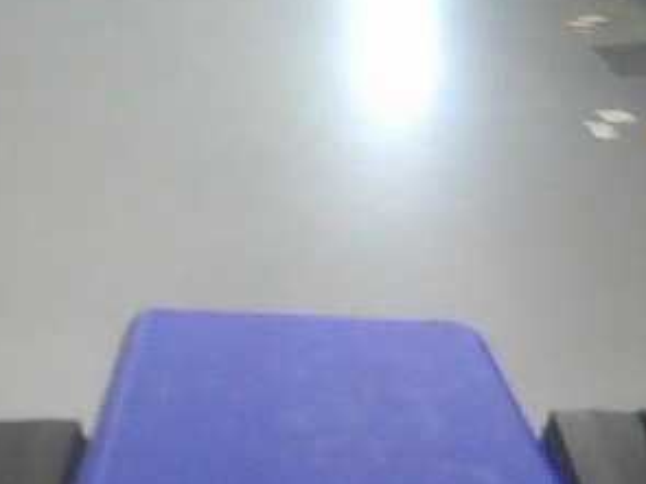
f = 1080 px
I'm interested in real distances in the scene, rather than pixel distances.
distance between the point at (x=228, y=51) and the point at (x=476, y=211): 0.68 m.
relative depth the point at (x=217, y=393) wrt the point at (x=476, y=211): -1.90 m.
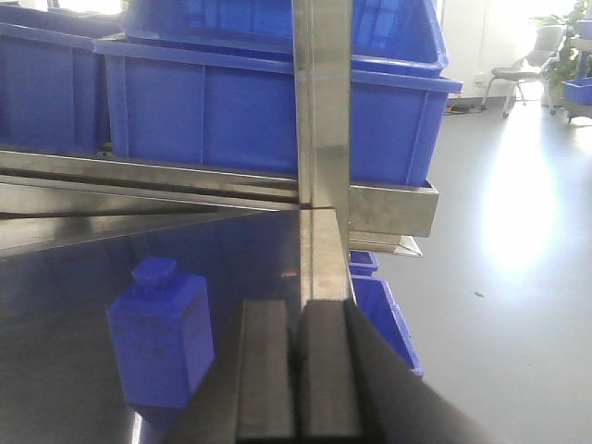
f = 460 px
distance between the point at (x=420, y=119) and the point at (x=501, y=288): 1.14 m.
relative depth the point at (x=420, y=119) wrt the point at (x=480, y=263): -1.08 m.
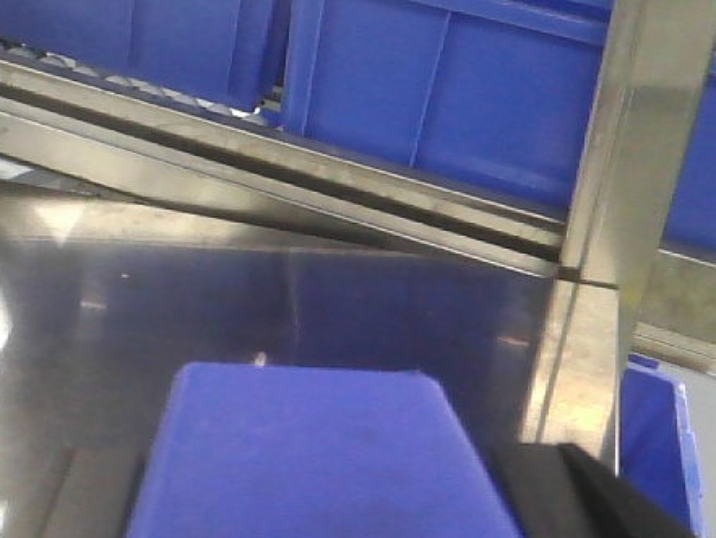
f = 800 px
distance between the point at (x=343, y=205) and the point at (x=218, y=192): 0.11 m.
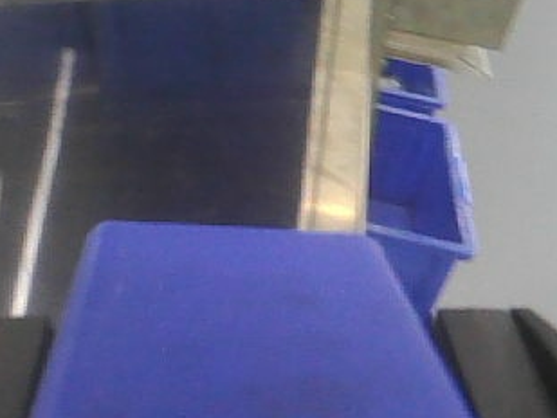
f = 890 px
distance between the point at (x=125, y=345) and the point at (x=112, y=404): 0.01 m.
